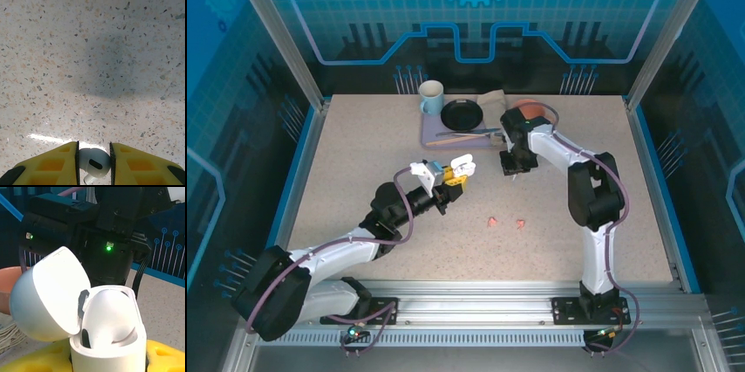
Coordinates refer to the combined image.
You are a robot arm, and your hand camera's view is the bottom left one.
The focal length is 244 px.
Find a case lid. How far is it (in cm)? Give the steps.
Pixel: (48, 293)
Endpoints: (29, 269), (77, 332)
Span in pixels = √((77 − 29)² + (332 − 269)²) = 79 px
Physical span ≈ 2.0 cm
Depth = focal length × physical span ÷ span in pixels = 244 × 2.0 ÷ 79 = 6.2 cm
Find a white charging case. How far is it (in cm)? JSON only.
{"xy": [108, 371], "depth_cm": 5.8}
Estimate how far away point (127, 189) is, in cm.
20.6
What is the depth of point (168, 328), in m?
0.510
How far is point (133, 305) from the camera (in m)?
0.069
